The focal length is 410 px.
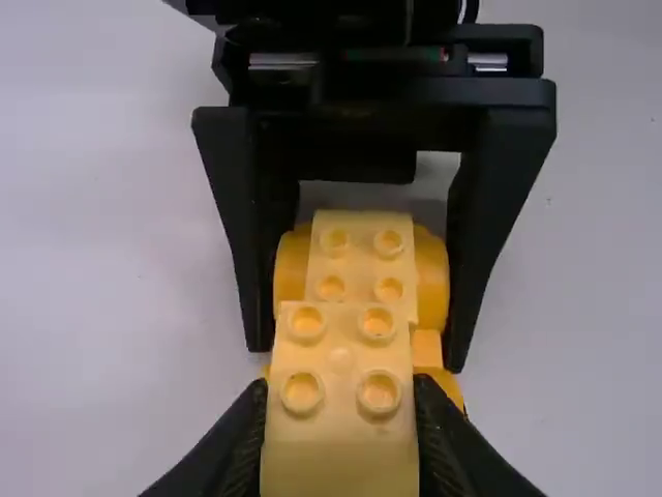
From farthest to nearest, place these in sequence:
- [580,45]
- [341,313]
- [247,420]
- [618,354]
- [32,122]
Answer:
[580,45]
[32,122]
[618,354]
[341,313]
[247,420]

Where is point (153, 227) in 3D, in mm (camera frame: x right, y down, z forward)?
(-84, -11, 180)

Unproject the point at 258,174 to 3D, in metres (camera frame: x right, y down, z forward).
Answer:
(-0.025, -0.024, 0.123)

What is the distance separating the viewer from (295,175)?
165 mm

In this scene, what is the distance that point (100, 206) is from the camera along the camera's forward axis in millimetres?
188

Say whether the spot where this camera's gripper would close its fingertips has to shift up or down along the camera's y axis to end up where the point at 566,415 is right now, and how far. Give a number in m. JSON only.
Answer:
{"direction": "down", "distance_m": 0.019}

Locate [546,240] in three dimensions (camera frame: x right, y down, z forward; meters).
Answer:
(0.088, -0.005, 0.171)

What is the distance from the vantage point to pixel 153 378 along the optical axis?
142 millimetres

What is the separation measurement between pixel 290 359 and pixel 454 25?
10.4 centimetres

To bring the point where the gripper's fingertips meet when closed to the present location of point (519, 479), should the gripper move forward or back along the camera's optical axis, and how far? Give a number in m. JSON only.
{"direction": "back", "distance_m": 0.041}

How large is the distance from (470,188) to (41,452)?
159 millimetres

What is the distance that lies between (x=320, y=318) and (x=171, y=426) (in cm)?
7.5

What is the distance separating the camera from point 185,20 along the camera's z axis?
0.937 ft

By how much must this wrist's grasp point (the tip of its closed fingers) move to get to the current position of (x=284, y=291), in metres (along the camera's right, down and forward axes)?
(-0.017, -0.022, 0.030)

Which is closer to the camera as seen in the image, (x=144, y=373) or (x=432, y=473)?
(x=432, y=473)

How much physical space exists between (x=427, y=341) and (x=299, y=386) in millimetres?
48

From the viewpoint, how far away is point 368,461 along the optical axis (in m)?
0.08

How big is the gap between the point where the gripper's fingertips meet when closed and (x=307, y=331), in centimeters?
1.8

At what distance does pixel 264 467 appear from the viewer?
3.15 inches

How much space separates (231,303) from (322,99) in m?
0.09

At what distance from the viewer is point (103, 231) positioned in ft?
0.59

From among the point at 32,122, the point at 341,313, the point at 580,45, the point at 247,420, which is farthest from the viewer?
the point at 580,45

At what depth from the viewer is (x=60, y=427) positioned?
134mm

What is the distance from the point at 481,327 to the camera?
0.15m

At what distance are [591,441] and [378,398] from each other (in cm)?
8.8

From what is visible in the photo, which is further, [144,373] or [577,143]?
[577,143]

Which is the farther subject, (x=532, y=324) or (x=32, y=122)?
(x=32, y=122)
